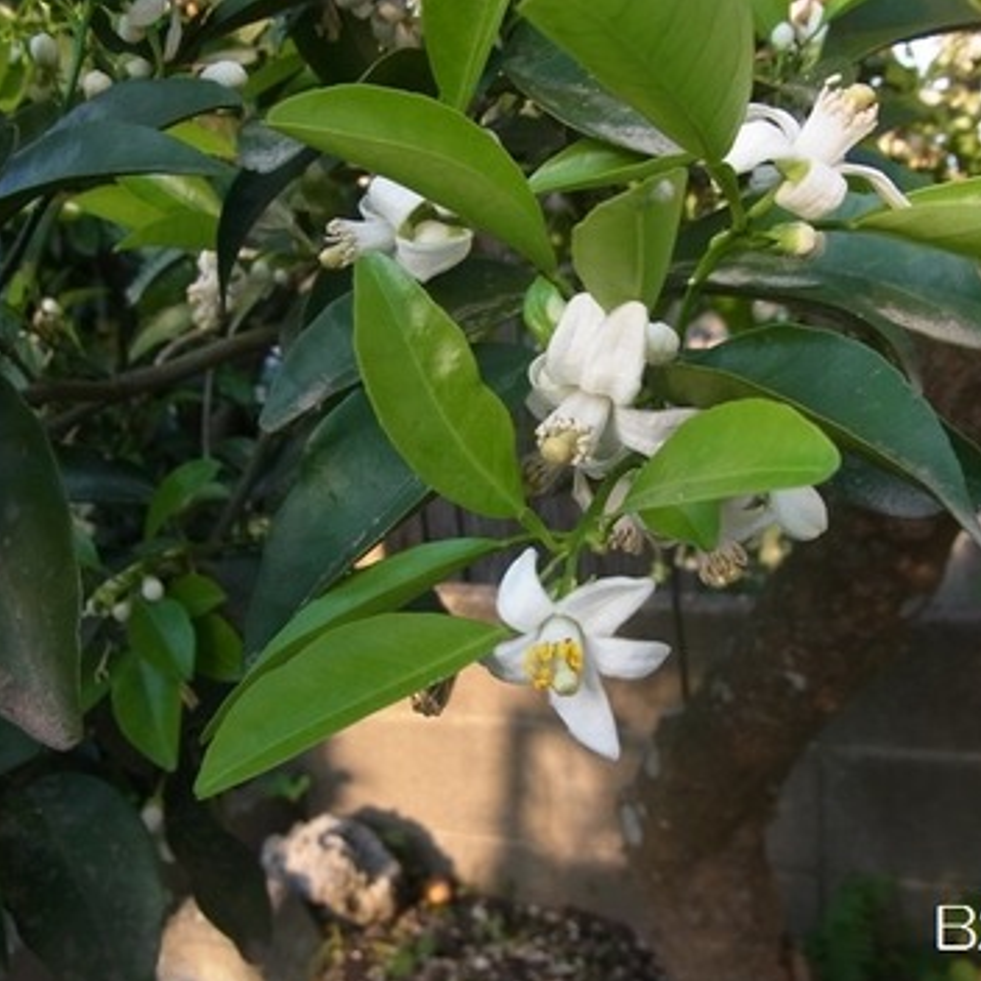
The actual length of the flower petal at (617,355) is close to 2.0 cm.
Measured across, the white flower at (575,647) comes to 3.5 cm.
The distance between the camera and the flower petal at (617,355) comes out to 39.6 cm.
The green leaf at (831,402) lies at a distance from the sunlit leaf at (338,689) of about 12.4 cm.
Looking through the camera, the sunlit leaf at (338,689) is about 38.1 cm away.
